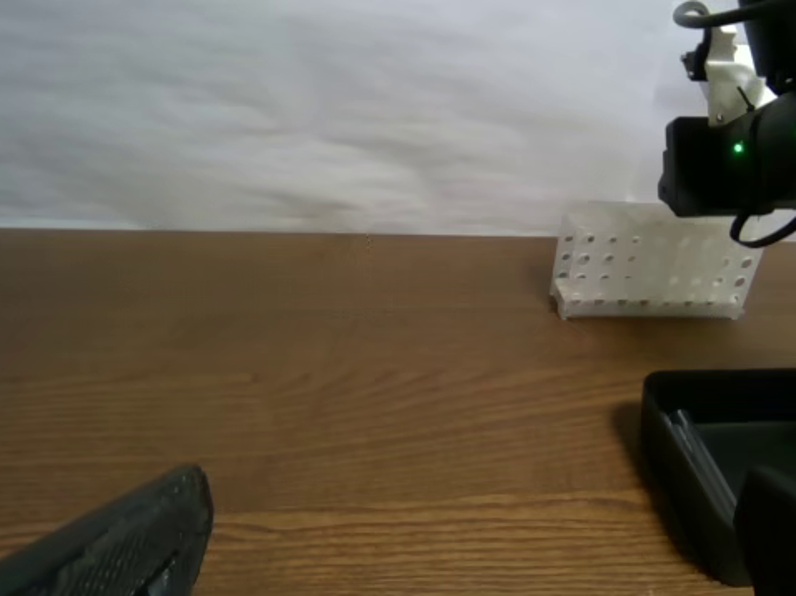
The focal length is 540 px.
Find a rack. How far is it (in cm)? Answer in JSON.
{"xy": [648, 265], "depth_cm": 47.5}
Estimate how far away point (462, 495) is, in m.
0.31
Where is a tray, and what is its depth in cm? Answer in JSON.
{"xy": [766, 387], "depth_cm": 36.9}
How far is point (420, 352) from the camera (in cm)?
42.9
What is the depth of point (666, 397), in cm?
35.8
